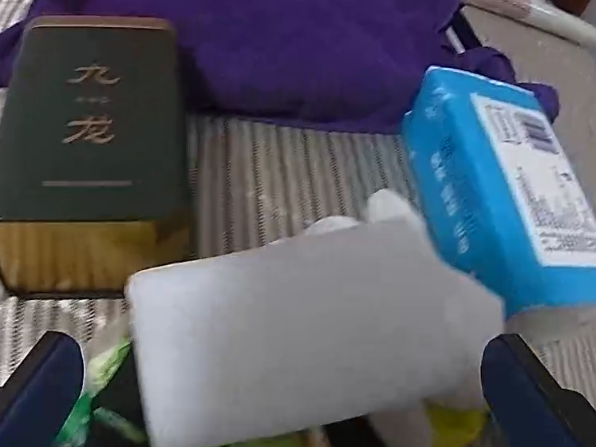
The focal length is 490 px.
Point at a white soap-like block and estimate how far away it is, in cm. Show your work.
Position in the image: (293, 334)
Edge pixels: (295, 238), (336, 421)
Apparent span = √((336 − 295)² + (421 − 238)²) = 188 px
Physical span ≈ 4.9 cm
Depth = focal length × physical span / apparent span = 490 × 4.9 / 188 = 12.8 cm
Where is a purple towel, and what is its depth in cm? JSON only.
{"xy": [293, 27], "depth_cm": 35.5}
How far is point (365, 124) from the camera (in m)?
0.308
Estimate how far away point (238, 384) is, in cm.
11.6
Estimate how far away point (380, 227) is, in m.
0.129
